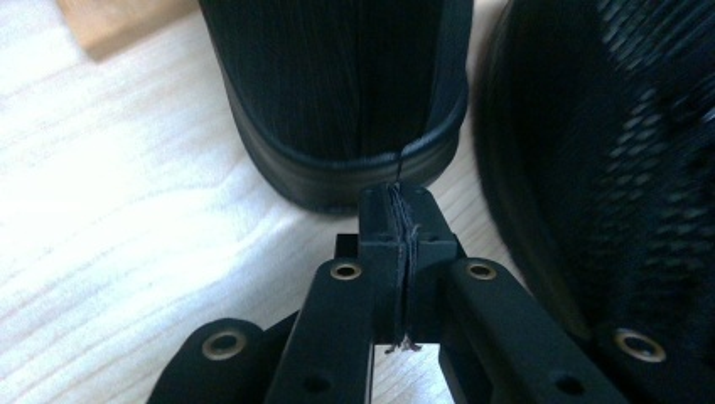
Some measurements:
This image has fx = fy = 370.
I want the one farther from the camera, the point at column 604, row 207 or the point at column 162, row 175. the point at column 162, row 175
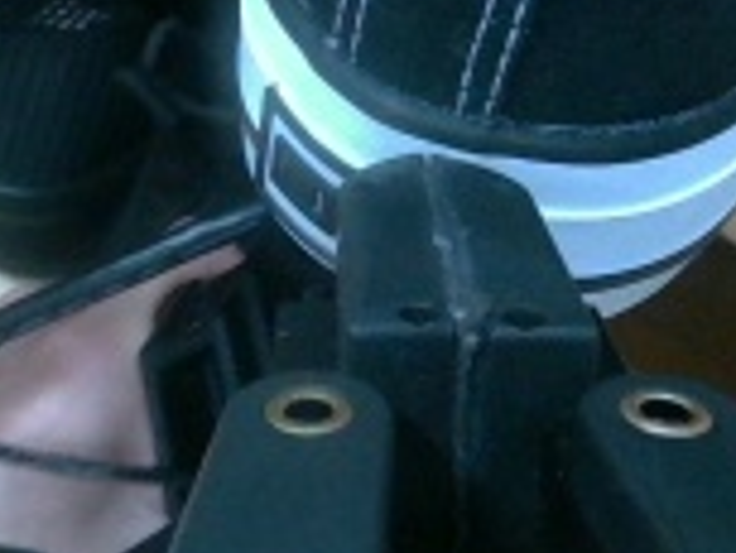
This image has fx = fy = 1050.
I want the one farther from the camera, the point at column 603, row 79 or the point at column 459, row 536. the point at column 603, row 79
